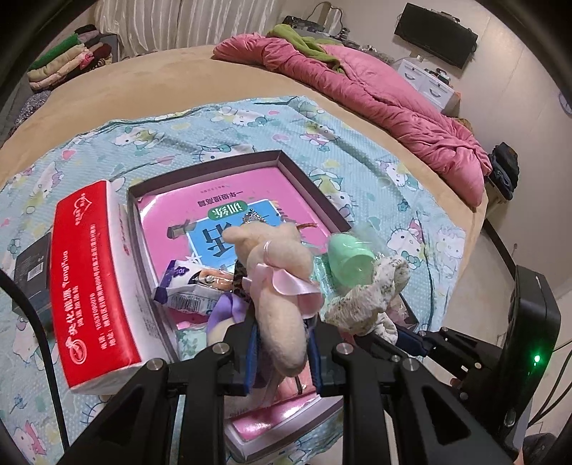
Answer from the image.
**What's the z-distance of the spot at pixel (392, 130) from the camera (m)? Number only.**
0.55

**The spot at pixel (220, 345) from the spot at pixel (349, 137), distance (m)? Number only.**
0.49

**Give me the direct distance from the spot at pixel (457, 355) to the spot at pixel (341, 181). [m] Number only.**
0.30

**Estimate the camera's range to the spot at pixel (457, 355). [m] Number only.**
0.12

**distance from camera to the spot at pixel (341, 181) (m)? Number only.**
0.34

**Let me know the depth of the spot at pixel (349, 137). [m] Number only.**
0.43

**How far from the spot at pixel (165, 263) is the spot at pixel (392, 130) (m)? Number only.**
0.69

